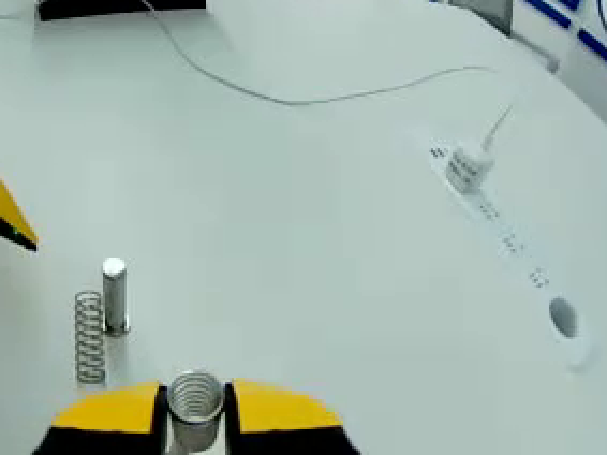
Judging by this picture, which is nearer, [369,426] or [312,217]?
[369,426]

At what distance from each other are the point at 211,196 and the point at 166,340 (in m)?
0.121

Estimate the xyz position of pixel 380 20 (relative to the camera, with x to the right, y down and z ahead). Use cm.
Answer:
(14.6, -34.3, 71.1)

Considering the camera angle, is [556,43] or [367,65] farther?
[556,43]

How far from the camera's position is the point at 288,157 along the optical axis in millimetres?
380

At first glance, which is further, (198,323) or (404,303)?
(404,303)

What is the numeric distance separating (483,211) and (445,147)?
0.093 meters

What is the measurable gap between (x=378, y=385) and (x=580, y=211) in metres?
0.381

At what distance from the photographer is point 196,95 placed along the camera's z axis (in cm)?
40.6

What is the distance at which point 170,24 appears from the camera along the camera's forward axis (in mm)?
498

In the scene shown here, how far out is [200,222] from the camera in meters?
0.306

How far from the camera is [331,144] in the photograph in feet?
1.349

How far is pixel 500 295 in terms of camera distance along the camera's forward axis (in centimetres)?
34.6

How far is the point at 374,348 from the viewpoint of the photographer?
0.280 meters

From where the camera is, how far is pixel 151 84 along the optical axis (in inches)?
15.74

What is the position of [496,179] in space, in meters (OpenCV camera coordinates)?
(0.213, -0.045, 0.462)

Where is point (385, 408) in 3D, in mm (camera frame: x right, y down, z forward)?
(52, 107, 253)

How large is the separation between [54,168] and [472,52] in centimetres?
72.3

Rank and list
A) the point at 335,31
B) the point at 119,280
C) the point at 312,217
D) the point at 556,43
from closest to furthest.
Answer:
the point at 119,280 < the point at 312,217 < the point at 335,31 < the point at 556,43

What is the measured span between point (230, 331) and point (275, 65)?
33.7 centimetres

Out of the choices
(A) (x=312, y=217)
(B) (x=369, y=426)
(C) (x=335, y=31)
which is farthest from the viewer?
(C) (x=335, y=31)

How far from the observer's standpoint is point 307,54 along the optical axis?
53.0 centimetres

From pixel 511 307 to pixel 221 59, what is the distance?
1.259 feet
